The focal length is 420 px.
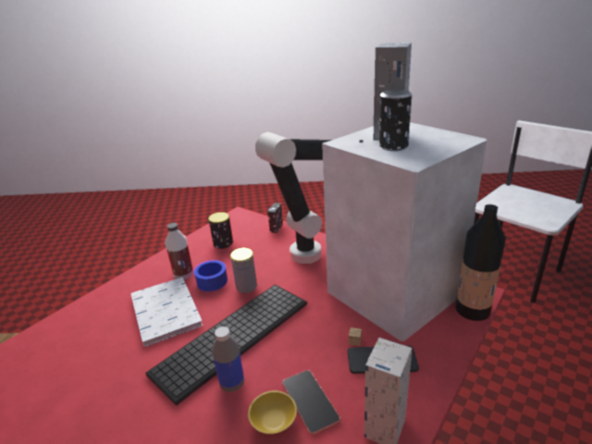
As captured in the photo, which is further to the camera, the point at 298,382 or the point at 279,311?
the point at 279,311

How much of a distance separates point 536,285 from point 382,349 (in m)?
1.87

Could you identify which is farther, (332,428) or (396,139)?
(396,139)

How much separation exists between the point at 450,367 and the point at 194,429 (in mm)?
582

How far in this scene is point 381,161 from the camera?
89.1cm

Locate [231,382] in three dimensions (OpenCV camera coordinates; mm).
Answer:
(-143, 356, 935)

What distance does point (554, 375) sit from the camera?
6.202 feet

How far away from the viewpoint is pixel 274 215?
151.9 centimetres

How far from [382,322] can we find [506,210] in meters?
1.56

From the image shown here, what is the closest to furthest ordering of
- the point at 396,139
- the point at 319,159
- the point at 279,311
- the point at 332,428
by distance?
the point at 332,428
the point at 396,139
the point at 279,311
the point at 319,159

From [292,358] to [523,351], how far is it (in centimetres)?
150.6

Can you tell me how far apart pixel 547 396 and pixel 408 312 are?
4.075 feet

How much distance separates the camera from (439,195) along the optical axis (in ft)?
3.01

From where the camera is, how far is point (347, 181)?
996 mm

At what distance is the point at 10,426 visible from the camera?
90.7 cm

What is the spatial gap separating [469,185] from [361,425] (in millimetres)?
585

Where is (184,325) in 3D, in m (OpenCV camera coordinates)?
(-0.297, 0.275, 1.124)

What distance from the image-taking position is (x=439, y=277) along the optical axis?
1056mm

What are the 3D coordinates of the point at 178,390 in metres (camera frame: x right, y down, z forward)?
(-0.261, 0.377, 0.941)

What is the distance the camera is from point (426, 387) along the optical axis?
928mm

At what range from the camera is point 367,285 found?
3.529ft

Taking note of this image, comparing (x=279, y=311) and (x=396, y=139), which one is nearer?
(x=396, y=139)

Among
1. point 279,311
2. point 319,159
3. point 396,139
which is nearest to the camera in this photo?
point 396,139
